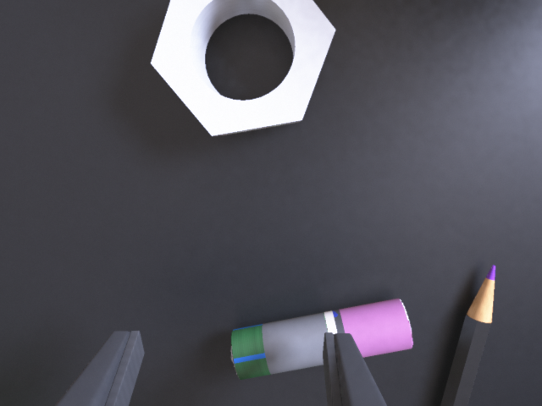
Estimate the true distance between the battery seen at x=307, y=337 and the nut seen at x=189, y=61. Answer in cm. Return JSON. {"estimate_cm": 8}
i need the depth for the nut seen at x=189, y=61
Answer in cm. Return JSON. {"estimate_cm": 11}
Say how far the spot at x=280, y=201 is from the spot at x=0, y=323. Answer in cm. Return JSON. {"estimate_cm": 9}
